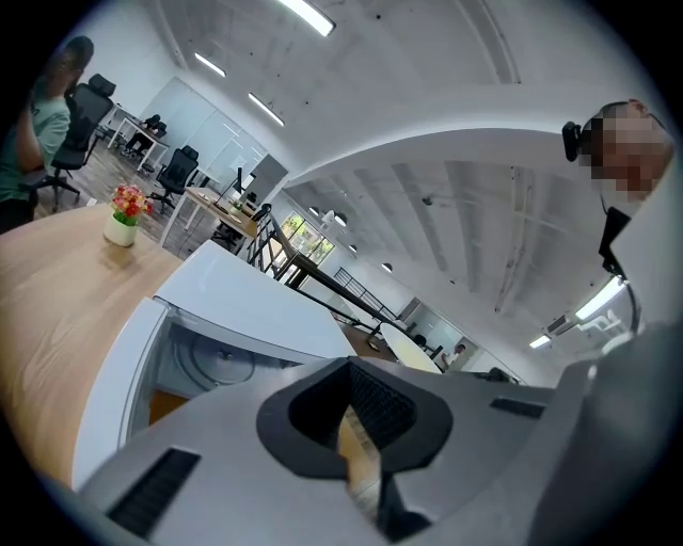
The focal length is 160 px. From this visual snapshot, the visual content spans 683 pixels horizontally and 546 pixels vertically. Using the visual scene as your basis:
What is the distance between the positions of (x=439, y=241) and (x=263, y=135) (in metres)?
5.453

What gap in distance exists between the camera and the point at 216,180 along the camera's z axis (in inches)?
124.49

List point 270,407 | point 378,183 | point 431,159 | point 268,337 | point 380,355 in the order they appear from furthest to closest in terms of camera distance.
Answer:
point 378,183, point 380,355, point 431,159, point 268,337, point 270,407

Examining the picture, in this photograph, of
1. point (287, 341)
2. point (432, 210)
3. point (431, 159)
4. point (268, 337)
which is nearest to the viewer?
point (268, 337)

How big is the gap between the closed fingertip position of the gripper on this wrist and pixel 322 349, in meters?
0.239

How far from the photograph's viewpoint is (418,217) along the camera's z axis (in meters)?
3.634

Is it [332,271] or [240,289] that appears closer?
[240,289]

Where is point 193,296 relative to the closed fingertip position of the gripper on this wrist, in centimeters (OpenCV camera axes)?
(-21.1, -2.4, 6.0)

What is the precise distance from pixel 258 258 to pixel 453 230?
3.780 metres

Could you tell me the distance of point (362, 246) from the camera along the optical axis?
6590 millimetres

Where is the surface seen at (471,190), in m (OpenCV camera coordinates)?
(2.041, -1.371, 2.019)

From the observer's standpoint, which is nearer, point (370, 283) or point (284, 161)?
point (284, 161)

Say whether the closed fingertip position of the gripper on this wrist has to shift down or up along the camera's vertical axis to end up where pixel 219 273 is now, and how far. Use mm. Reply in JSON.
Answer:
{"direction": "up", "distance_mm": 57}

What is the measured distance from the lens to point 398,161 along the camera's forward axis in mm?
1128

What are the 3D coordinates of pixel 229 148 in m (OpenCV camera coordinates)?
(-2.942, -3.280, 3.005)

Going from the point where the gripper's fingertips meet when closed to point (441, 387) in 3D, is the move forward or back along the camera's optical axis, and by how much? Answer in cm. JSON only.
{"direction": "back", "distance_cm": 5.0}

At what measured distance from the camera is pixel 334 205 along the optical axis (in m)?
5.961

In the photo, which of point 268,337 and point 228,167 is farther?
point 228,167

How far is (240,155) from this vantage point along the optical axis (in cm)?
323.9

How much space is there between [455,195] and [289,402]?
3384 millimetres

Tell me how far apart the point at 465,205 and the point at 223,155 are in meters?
5.607

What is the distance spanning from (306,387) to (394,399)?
4.2 cm

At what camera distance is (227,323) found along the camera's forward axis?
190 mm

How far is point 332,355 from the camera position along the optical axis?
326 millimetres

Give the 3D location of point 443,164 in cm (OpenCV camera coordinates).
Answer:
(158.1, -176.6, 203.2)

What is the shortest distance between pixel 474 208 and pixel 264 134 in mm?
5191

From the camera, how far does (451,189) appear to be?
2.299m
